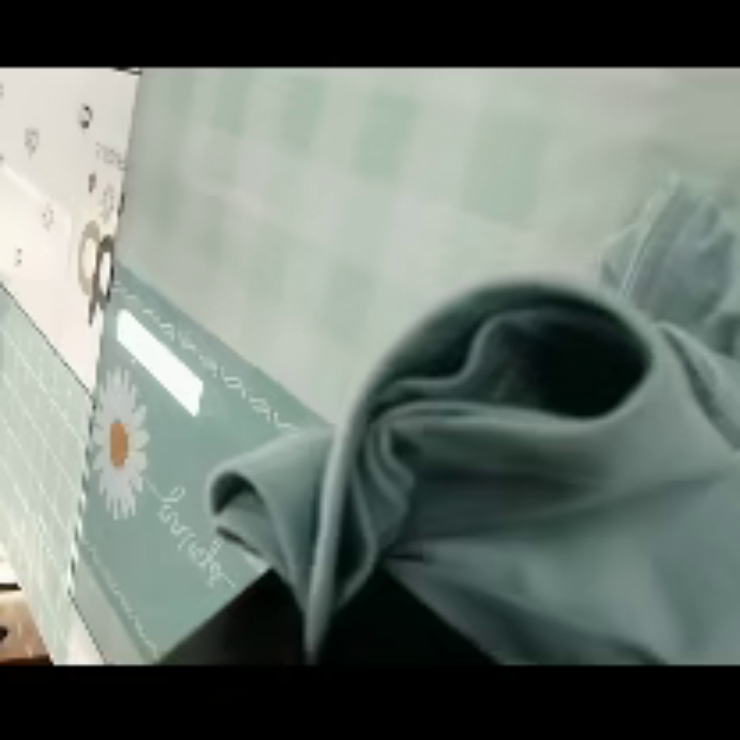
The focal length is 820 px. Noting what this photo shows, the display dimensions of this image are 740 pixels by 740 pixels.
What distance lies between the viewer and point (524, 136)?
310 mm

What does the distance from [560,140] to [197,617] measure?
347 millimetres

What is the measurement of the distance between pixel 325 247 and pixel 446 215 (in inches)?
3.11

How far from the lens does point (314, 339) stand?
1.312 feet

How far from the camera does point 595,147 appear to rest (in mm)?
286

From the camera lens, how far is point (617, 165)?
10.96 inches

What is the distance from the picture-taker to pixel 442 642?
13.5 cm

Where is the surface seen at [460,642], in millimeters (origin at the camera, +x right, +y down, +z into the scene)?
(15, 46, 137)

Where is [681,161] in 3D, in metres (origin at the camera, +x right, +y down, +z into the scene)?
(0.094, -0.063, 0.260)

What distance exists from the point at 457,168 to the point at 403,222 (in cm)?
3.4

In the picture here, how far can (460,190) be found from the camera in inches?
13.06

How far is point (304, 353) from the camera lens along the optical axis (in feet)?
1.33

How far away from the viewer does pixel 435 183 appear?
0.34 metres

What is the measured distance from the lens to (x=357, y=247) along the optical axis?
0.38m

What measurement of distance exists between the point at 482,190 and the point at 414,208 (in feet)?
0.12

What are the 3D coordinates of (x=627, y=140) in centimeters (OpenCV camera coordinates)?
(8.4, -7.5, 27.7)

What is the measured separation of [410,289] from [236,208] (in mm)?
154

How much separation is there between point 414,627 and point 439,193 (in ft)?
0.77
